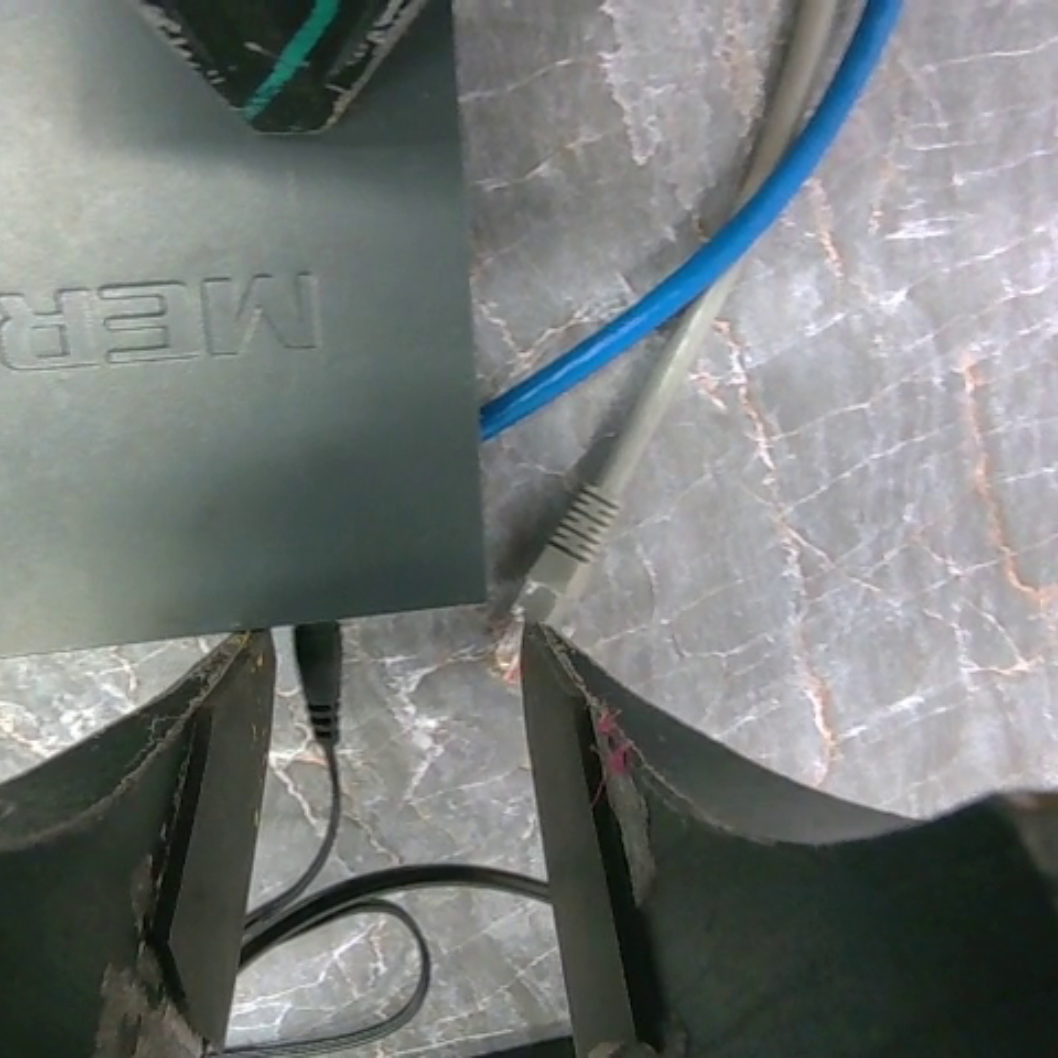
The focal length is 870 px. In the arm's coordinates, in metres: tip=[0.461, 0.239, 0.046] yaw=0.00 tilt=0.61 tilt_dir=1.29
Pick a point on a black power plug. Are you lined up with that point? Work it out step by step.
Black power plug: at (318, 673)
Spot straight below the gripper: (369, 591)
Gap right in the image ≈ -0.013 m
Gap up in the image ≈ -0.003 m
Image right, in the arm's axes = (cos(yaw), sin(yaw)) = (cos(0.00), sin(0.00)) = (1.000, 0.000)
Image up, in the arm's axes = (-sin(yaw), cos(yaw)) = (0.000, 1.000)
Move = gap right * image right + gap up * image up = -0.013 * (1.000, 0.000) + (-0.003) * (0.000, 1.000) = (-0.013, -0.003) m
Target = tip + move = (0.461, 0.239) + (-0.013, -0.003) = (0.448, 0.236) m
Distance to move = sqrt((-0.013)^2 + (-0.003)^2) = 0.013 m
Lined up (within 0.02 m)? 0.013 < 0.02, so yes
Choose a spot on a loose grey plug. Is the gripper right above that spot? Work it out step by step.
Loose grey plug: at (578, 541)
Spot straight below the gripper: (369, 591)
Gap right in the image ≈ 0.040 m
Gap up in the image ≈ 0.012 m
Image right, in the arm's axes = (cos(yaw), sin(yaw)) = (cos(0.00), sin(0.00)) = (1.000, 0.000)
Image up, in the arm's axes = (-sin(yaw), cos(yaw)) = (0.000, 1.000)
Move = gap right * image right + gap up * image up = 0.040 * (1.000, 0.000) + 0.012 * (0.000, 1.000) = (0.040, 0.012) m
Target = tip + move = (0.461, 0.239) + (0.040, 0.012) = (0.501, 0.251) m
Distance to move = sqrt(0.040^2 + 0.012^2) = 0.042 m
Lined up (within 0.02 m)? 0.042 >= 0.02, so no
